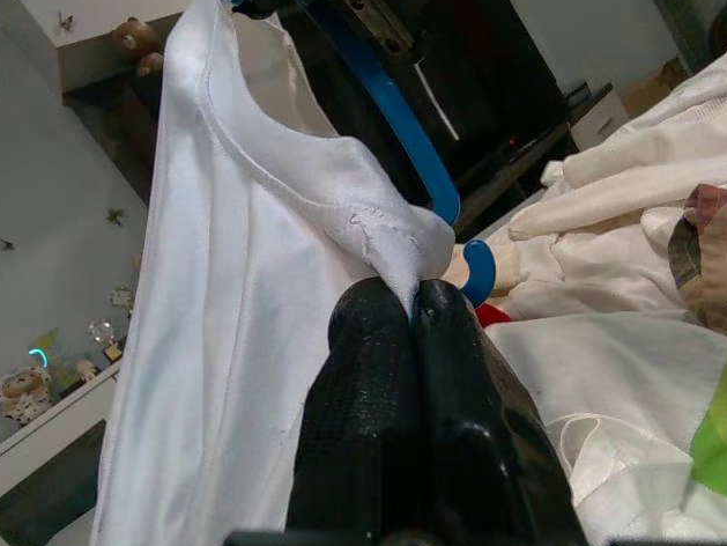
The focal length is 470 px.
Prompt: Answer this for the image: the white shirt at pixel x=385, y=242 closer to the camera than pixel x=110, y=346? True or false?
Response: true

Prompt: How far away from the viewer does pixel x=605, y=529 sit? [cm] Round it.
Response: 15 cm

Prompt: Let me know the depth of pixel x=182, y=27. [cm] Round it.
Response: 18 cm

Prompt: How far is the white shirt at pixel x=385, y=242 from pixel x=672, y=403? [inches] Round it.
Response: 6 in

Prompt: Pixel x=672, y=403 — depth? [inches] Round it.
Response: 7 in

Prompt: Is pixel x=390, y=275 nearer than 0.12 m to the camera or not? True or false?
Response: true

